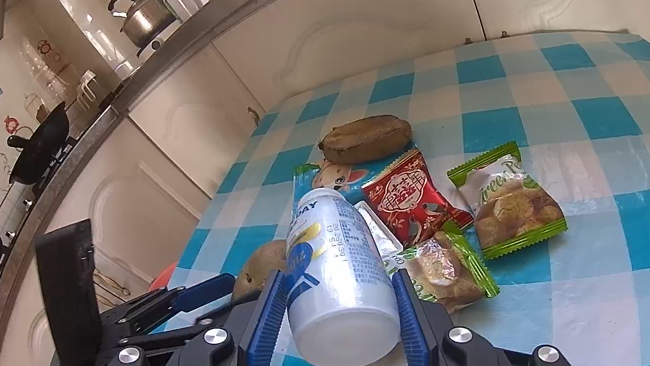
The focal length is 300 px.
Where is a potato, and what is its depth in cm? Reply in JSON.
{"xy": [369, 138], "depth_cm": 25.0}
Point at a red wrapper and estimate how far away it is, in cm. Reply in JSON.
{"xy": [404, 198], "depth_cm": 20.7}
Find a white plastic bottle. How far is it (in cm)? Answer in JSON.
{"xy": [344, 323], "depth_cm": 9.1}
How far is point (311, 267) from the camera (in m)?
0.107
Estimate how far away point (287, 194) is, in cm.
30.9
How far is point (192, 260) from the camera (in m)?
0.316
